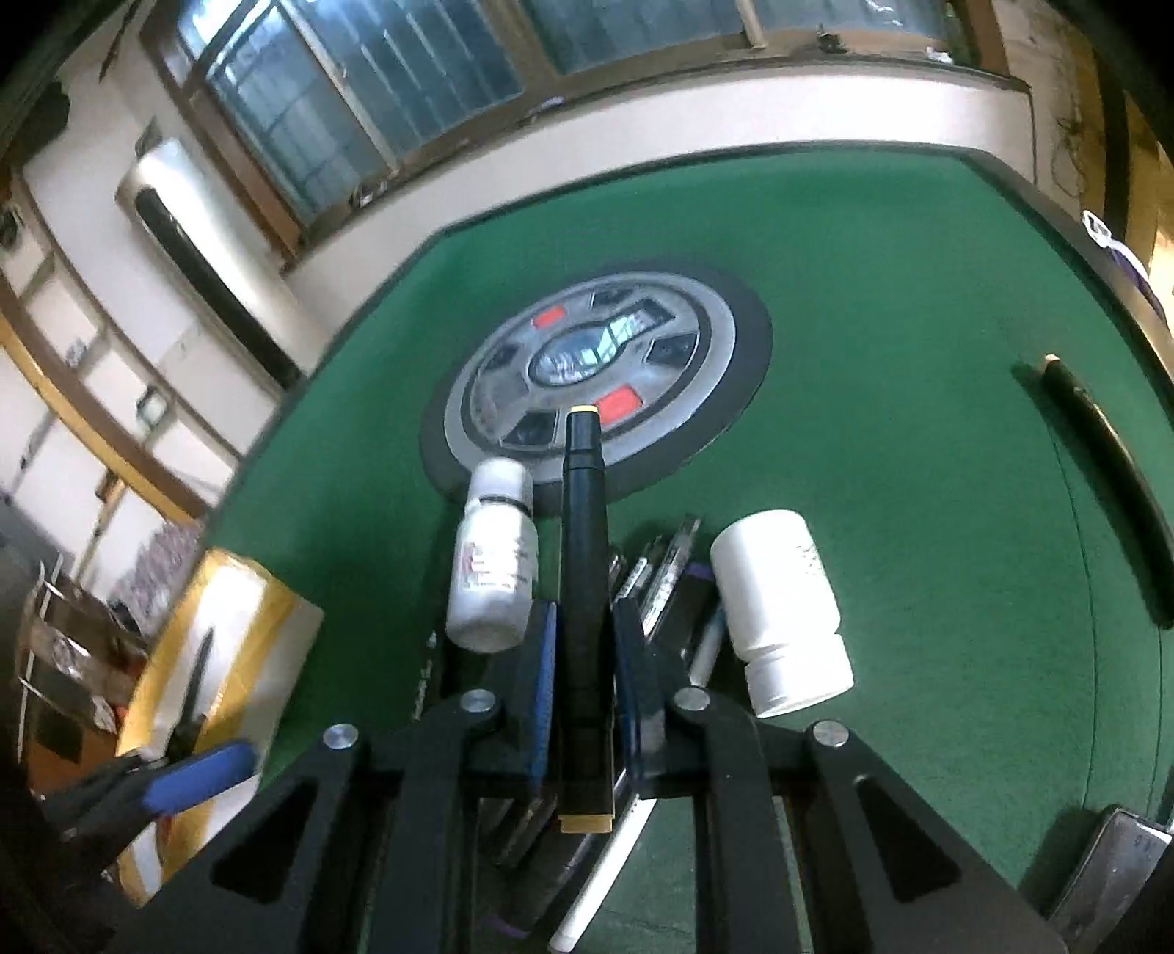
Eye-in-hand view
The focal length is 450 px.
- Suppose the bottle located at x=495, y=558 and the air conditioner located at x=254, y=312 were aligned directly in front of the lens, one behind the other. Which would be hidden, the air conditioner or the bottle located at x=495, y=558?
= the air conditioner
- Using a camera frame where z increases straight out from the lens, is the z value of the air conditioner smaller than that of the bottle located at x=495, y=558?
= no
- Looking at a transparency of this image from its reverse side, is the air conditioner to the right or left?
= right
- Going straight to the bottle located at x=495, y=558 from the air conditioner, does the wrist move toward the image's left or right side?
= right
